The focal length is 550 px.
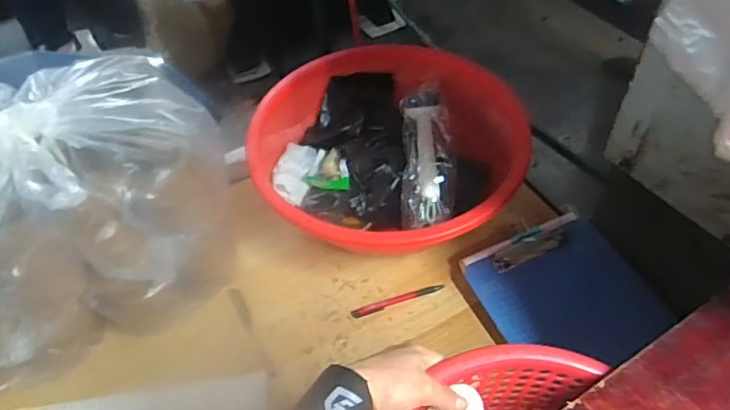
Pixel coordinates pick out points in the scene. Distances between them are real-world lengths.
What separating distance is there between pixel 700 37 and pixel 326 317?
57.3 cm

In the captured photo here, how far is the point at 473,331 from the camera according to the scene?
29.85 inches

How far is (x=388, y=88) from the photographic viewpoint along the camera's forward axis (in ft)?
3.263

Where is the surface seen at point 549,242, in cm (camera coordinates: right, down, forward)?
(27.9, 5.6, 83.0)

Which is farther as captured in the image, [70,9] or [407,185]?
[70,9]

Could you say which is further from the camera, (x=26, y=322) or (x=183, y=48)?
(x=183, y=48)

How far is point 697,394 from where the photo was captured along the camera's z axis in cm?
46.4

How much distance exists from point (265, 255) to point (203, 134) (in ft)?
0.785

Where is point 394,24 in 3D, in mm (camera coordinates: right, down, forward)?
(140, -846, 2572)

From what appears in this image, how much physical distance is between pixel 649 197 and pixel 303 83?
562 millimetres

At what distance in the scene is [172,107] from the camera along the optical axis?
2.374 ft

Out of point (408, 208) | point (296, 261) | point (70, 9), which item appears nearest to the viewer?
point (408, 208)

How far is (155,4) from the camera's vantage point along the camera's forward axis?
2255 mm

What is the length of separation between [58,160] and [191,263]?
20.4 centimetres

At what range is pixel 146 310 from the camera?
721 millimetres

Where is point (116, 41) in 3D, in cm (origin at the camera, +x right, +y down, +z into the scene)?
(-117.3, -77.1, 259.8)

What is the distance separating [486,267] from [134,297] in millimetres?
475

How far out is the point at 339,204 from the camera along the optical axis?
33.46 inches

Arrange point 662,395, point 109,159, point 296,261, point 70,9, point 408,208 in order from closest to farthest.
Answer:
point 662,395 → point 109,159 → point 408,208 → point 296,261 → point 70,9

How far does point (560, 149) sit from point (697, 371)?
1773 mm

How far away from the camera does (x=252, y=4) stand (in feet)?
7.511

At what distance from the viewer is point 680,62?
52.4 cm
